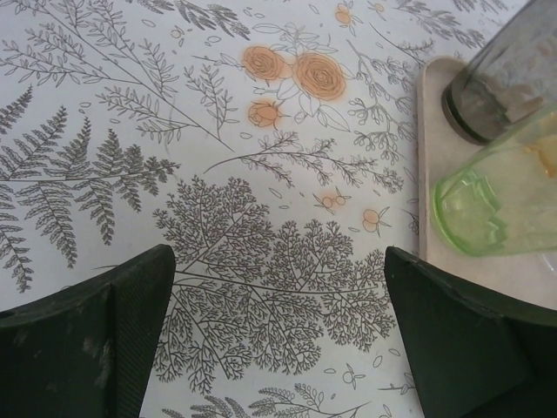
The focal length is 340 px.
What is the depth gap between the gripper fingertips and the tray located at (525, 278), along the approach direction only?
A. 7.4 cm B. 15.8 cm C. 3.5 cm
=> C
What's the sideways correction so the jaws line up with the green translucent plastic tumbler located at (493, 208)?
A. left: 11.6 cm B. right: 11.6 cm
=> B
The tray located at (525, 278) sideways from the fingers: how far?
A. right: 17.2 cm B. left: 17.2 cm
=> A
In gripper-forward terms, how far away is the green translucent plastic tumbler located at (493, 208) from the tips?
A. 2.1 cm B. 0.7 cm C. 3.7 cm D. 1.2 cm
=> C
